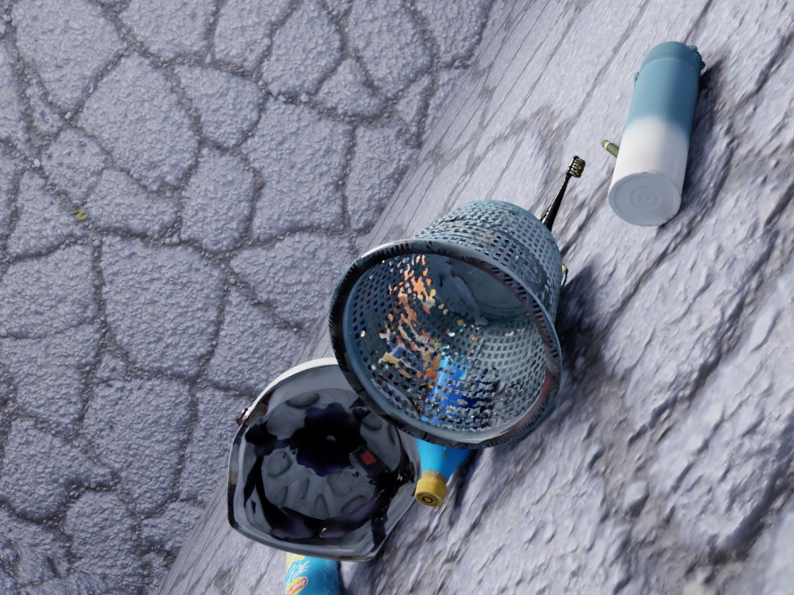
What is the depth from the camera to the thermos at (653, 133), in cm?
78.5
